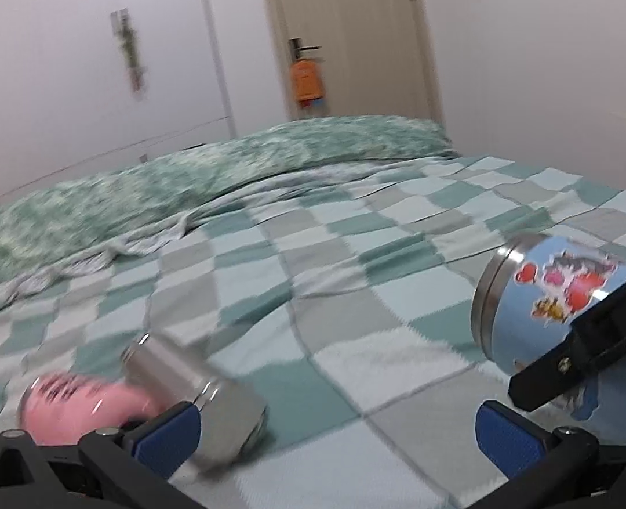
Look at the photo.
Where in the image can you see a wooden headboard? No wooden headboard in view.
In this picture, how far from the camera is the spot at pixel (x=288, y=4) in mm? 1993 mm.
Quick sanity check: the green quilt near (x=167, y=190) more than 510 mm out from the camera? Yes.
The spot at pixel (x=564, y=241) is it farther from camera than the spot at pixel (x=103, y=0)? No.
